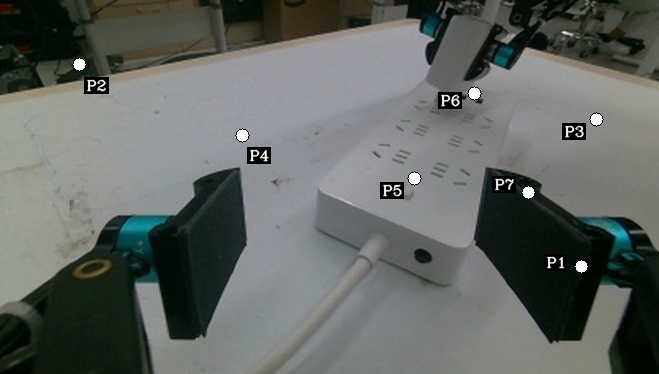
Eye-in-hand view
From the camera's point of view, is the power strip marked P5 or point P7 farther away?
The power strip marked P5 is further away.

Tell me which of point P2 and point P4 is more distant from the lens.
Point P2 is the more distant one.

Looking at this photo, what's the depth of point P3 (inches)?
13.9 in.

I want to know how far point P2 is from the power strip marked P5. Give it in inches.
Approximately 91.5 in.

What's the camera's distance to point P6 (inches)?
Approximately 12.3 in.

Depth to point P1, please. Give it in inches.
Depth: 2.7 in.

